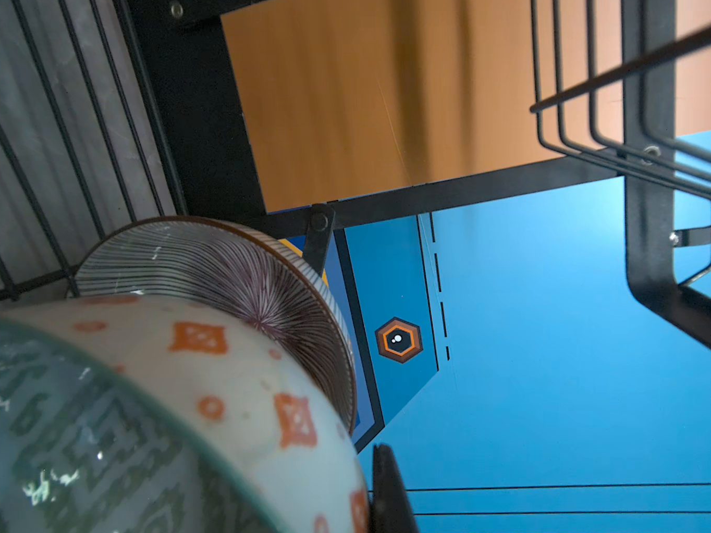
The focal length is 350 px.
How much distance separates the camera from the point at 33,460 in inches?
3.37

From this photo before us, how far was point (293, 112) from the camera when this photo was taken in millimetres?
174

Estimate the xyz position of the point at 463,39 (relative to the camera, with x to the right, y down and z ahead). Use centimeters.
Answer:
(4.7, -9.3, 15.2)

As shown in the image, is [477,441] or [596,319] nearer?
[596,319]

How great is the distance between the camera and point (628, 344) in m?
0.307

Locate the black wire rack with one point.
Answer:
[184, 97]

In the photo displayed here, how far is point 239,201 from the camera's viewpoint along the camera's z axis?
0.188m

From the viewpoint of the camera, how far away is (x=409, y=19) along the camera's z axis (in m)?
0.153

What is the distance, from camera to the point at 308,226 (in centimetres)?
17.8

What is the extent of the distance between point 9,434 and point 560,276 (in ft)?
1.091

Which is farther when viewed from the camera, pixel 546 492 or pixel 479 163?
pixel 546 492

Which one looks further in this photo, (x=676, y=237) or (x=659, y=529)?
(x=659, y=529)

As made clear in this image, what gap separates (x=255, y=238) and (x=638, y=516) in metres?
0.488

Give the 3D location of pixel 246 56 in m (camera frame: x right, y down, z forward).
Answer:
(-0.052, -0.093, 0.167)

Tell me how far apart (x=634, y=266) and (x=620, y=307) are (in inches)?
7.03

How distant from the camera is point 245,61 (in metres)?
0.168

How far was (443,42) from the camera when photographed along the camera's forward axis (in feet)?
0.504

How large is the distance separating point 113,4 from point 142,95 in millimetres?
40
